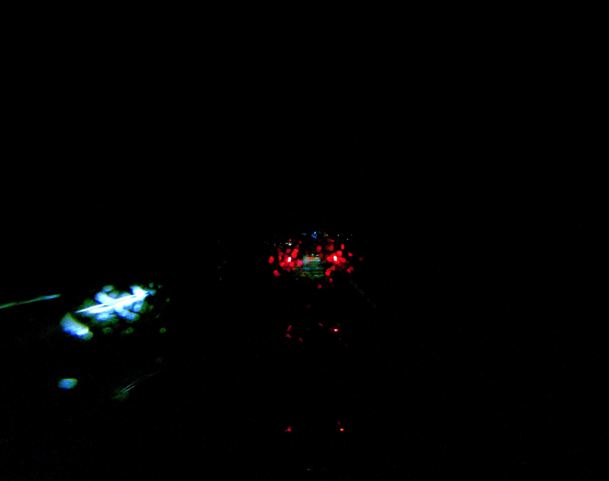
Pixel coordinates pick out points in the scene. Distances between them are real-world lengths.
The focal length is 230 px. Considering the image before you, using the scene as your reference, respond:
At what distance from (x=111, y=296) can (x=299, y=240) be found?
15.5 feet

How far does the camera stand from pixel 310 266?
737 centimetres

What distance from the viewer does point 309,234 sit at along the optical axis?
7.60 metres

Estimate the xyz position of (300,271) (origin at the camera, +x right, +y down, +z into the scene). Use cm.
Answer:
(-27, 103, 737)

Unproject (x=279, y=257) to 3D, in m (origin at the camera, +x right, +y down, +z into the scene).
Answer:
(-0.98, 0.60, 7.45)

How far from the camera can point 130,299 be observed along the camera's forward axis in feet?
13.3

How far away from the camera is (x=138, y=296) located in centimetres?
415

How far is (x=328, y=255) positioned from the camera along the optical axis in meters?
7.39

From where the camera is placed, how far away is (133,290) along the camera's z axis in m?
4.15

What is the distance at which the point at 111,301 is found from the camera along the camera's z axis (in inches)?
160

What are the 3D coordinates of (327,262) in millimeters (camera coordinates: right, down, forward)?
(608, 755, 7366)

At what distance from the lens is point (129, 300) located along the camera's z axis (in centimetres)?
400

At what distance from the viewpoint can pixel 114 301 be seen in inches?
160

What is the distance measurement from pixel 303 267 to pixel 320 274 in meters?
0.60
